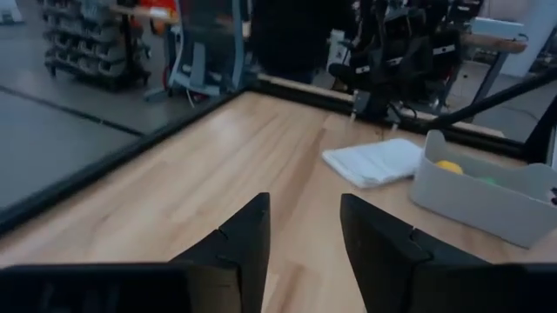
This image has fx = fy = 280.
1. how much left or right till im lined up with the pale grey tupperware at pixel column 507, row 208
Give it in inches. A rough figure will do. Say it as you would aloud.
Right by twelve inches
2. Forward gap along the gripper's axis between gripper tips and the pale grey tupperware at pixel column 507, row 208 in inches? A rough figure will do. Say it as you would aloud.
Ten inches
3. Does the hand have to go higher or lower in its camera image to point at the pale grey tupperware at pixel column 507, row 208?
Down
